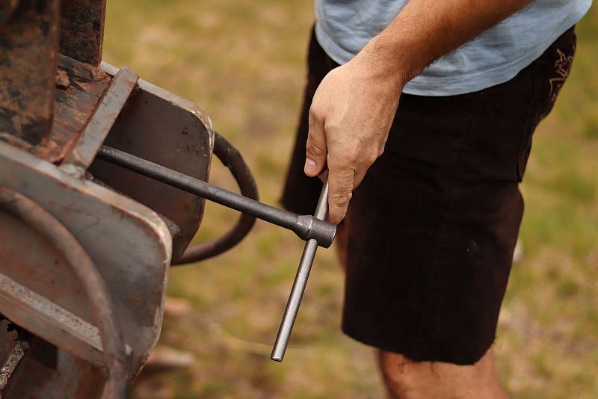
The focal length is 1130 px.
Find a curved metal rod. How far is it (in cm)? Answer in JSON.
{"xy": [243, 220], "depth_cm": 140.3}
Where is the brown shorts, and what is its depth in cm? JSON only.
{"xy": [437, 210], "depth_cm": 134.0}
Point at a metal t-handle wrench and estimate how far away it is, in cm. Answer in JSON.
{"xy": [255, 208], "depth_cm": 119.0}
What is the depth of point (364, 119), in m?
1.20
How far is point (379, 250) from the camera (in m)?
1.40
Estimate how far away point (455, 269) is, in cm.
135.1
